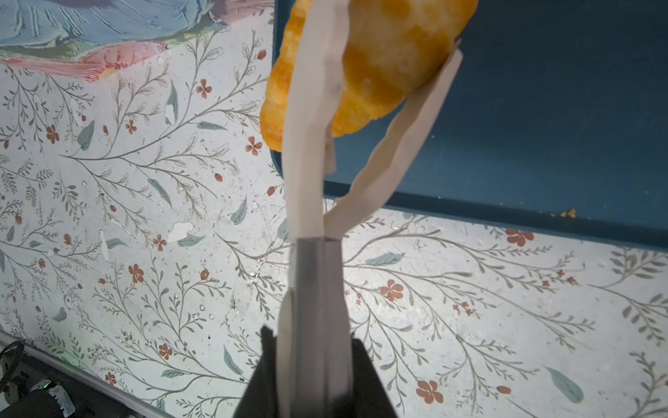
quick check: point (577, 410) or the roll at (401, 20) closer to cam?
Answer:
the roll at (401, 20)
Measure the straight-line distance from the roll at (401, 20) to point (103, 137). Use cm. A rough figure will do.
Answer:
30 centimetres
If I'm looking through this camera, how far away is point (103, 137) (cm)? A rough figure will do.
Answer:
27 centimetres
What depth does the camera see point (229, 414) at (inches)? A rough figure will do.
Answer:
11 inches
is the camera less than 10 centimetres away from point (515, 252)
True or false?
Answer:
false
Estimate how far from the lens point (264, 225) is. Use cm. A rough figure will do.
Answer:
24 centimetres
